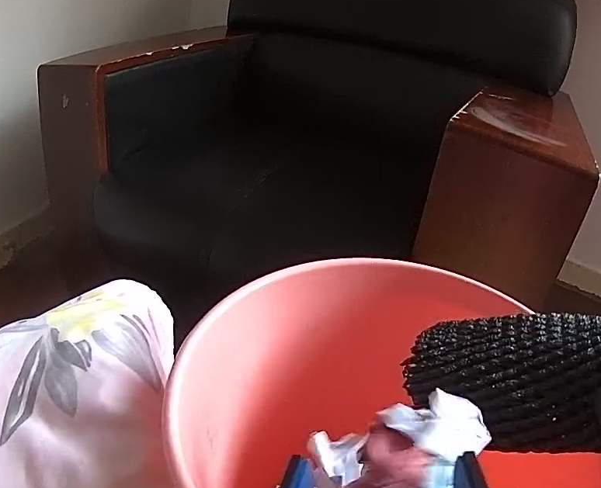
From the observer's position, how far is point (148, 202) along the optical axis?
0.733 metres

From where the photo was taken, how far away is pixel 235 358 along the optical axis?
10.01 inches

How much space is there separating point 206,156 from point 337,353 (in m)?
0.620

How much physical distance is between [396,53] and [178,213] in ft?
1.931

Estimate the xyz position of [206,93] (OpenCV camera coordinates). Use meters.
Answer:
(-0.202, -0.320, 0.964)

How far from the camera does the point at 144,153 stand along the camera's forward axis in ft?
2.788

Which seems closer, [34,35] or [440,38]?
[440,38]

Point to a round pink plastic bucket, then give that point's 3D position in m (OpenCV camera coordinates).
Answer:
(234, 380), at (-0.038, 0.075, 0.259)

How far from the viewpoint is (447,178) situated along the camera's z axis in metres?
0.518

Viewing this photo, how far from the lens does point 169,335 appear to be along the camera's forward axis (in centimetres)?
31.2

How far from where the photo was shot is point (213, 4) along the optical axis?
1425 mm

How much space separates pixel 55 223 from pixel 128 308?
75.7cm

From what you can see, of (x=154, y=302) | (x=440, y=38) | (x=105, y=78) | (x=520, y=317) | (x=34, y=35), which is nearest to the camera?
(x=520, y=317)

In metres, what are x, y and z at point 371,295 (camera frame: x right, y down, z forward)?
(0.044, 0.032, 0.295)

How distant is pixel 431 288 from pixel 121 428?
0.198 m

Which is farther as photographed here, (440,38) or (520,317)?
(440,38)

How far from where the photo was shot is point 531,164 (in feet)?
1.532

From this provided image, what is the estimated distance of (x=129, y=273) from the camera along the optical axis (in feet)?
2.550

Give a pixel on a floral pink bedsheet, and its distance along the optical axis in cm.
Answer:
[1,426], 20.8 cm

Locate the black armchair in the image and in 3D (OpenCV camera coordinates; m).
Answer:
[311,130], at (0.018, -0.244, 1.010)
